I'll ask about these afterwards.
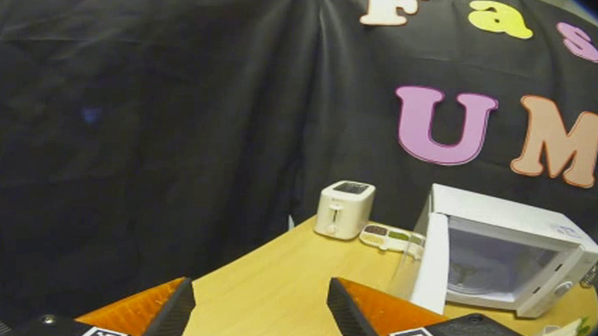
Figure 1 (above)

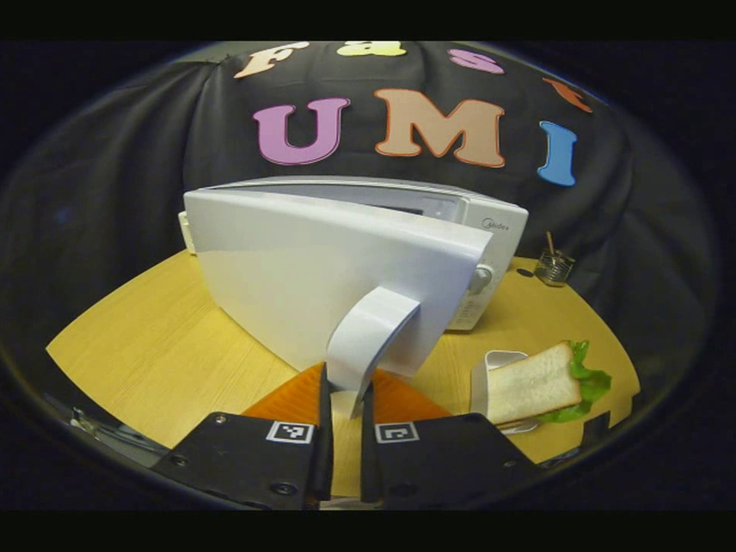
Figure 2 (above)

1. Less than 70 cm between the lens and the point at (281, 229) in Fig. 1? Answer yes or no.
No.
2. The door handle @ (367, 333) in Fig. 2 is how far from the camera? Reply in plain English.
It's about 9.2 cm away.
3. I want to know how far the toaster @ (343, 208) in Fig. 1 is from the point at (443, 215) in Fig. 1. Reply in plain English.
My estimate is 32.7 cm.
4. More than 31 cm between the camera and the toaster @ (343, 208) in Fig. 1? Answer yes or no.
Yes.
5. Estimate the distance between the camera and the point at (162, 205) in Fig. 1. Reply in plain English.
60.3 cm.
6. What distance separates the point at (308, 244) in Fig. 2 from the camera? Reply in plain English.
I'd say 13.0 cm.
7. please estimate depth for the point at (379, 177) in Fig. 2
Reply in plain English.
I'd estimate 61.1 cm.
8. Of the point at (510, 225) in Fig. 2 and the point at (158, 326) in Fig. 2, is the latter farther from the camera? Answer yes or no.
Yes.
